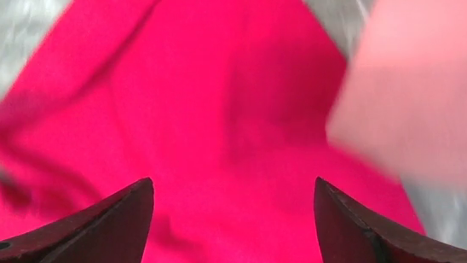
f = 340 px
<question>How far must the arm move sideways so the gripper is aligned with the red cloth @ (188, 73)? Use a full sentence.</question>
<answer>The side offset from the fingertips to the red cloth @ (188, 73) works out to 1.0 inches to the left.</answer>
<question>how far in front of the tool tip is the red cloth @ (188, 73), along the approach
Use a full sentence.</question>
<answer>The along-axis distance from the fingertips to the red cloth @ (188, 73) works out to 2.5 inches.</answer>
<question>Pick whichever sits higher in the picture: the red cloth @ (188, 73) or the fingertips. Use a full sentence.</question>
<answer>The red cloth @ (188, 73) is higher in the picture.</answer>
